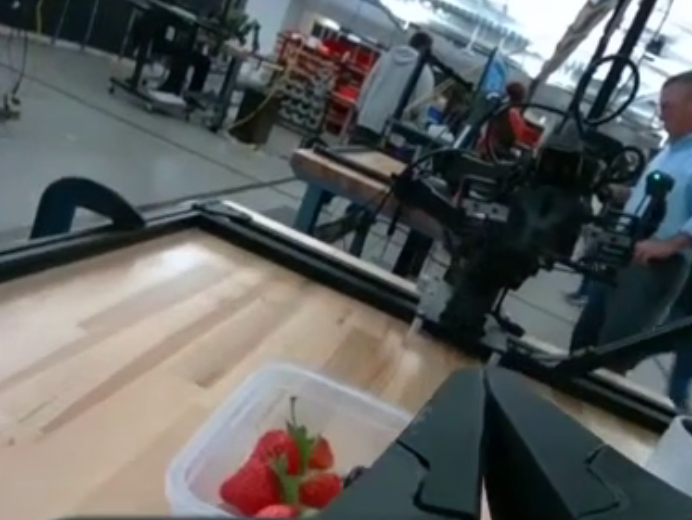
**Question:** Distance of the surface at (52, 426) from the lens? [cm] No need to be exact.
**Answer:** I'd estimate 38 cm.

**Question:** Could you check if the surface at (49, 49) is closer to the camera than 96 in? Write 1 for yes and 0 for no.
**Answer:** 0

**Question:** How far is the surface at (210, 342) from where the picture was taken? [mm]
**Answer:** That's 538 mm.

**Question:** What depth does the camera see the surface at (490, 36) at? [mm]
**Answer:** About 4613 mm.

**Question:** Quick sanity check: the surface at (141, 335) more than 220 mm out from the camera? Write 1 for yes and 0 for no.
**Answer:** 1

